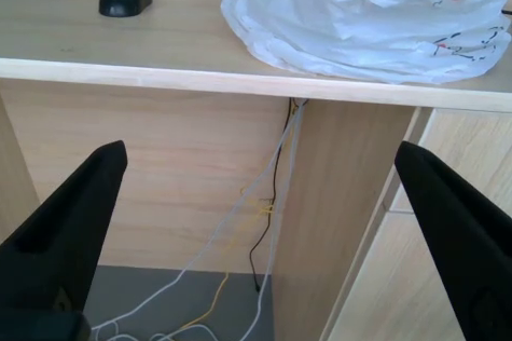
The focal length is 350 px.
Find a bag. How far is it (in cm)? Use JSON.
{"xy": [379, 14], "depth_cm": 23.8}
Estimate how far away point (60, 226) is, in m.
0.087
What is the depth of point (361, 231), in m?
0.431
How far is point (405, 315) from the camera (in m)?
0.484
